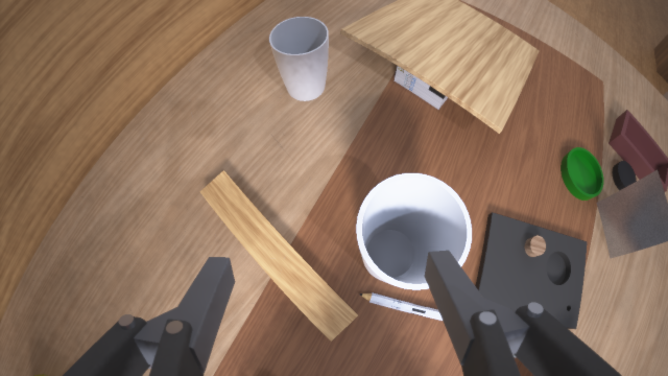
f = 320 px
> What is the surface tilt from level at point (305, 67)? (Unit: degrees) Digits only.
87
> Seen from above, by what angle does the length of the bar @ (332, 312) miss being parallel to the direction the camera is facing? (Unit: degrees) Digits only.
41
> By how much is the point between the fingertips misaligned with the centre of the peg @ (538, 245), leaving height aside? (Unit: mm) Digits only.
180
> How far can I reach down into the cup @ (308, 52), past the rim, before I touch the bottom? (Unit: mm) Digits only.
65
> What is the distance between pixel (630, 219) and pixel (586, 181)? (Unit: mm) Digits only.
71
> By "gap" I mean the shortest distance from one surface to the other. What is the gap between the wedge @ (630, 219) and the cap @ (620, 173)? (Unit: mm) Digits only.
22
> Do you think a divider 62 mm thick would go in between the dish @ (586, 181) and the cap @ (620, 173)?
nope
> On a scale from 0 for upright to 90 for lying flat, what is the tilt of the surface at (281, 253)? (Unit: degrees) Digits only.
90
